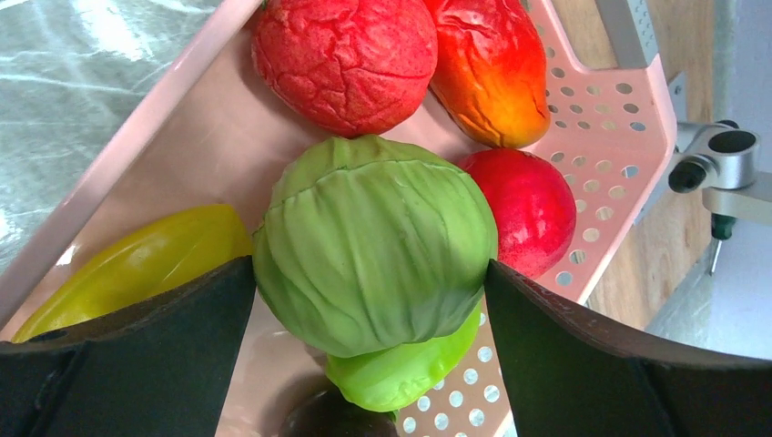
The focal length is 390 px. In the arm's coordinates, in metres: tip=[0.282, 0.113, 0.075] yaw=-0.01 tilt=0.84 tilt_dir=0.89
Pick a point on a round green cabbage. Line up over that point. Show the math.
Round green cabbage: pixel (376, 236)
Where the gripper would land: (368, 267)
Error right in the picture: about -0.014 m, ignoring height (the point only appears right of the landing spot because of the viewpoint)
Error up in the picture: about 0.022 m
Picture right, in the arm's axes = (cos(yaw), sin(yaw)) = (cos(-0.01), sin(-0.01)) = (1.000, -0.010)
Picture up, in the arm's axes = (-sin(yaw), cos(yaw)) = (0.010, 1.000)
Move = error right * picture right + error up * picture up = -0.014 * (1.000, -0.010) + 0.022 * (0.010, 1.000) = (-0.014, 0.022) m
Target = tip + move = (0.282, 0.113) + (-0.014, 0.022) = (0.268, 0.135) m
Length of the move = sqrt((-0.014)^2 + 0.022^2) = 0.026 m
Lined up to begin with (within 0.02 m)? 0.026 >= 0.02, so no
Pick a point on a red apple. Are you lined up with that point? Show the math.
Red apple: pixel (523, 186)
Where the gripper would land: (368, 267)
Error right in the picture: about 0.084 m
Error up in the picture: about 0.024 m
Picture right, in the arm's axes = (cos(yaw), sin(yaw)) = (cos(-0.01), sin(-0.01)) = (1.000, -0.010)
Picture up, in the arm's axes = (-sin(yaw), cos(yaw)) = (0.010, 1.000)
Move = error right * picture right + error up * picture up = 0.084 * (1.000, -0.010) + 0.024 * (0.010, 1.000) = (0.084, 0.023) m
Target = tip + move = (0.282, 0.113) + (0.084, 0.023) = (0.366, 0.136) m
Length of the move = sqrt(0.084^2 + 0.023^2) = 0.087 m
Lined up (within 0.02 m)? 0.087 >= 0.02, so no
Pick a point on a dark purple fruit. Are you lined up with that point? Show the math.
Dark purple fruit: pixel (325, 418)
Where the gripper would land: (368, 267)
Error right in the picture: about -0.007 m
Error up in the picture: about -0.088 m
Picture right, in the arm's axes = (cos(yaw), sin(yaw)) = (cos(-0.01), sin(-0.01)) = (1.000, -0.010)
Picture up, in the arm's axes = (-sin(yaw), cos(yaw)) = (0.010, 1.000)
Move = error right * picture right + error up * picture up = -0.007 * (1.000, -0.010) + (-0.088) * (0.010, 1.000) = (-0.008, -0.088) m
Target = tip + move = (0.282, 0.113) + (-0.008, -0.088) = (0.274, 0.025) m
Length of the move = sqrt((-0.008)^2 + (-0.088)^2) = 0.088 m
Lined up (within 0.02 m)? 0.088 >= 0.02, so no
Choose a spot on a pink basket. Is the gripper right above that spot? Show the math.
Pink basket: pixel (606, 143)
Where the gripper would land: (368, 267)
Error right in the picture: about 0.163 m
Error up in the picture: about 0.041 m
Picture right, in the arm's axes = (cos(yaw), sin(yaw)) = (cos(-0.01), sin(-0.01)) = (1.000, -0.010)
Picture up, in the arm's axes = (-sin(yaw), cos(yaw)) = (0.010, 1.000)
Move = error right * picture right + error up * picture up = 0.163 * (1.000, -0.010) + 0.041 * (0.010, 1.000) = (0.163, 0.039) m
Target = tip + move = (0.282, 0.113) + (0.163, 0.039) = (0.445, 0.152) m
Length of the move = sqrt(0.163^2 + 0.039^2) = 0.168 m
Lined up (within 0.02 m)? 0.168 >= 0.02, so no
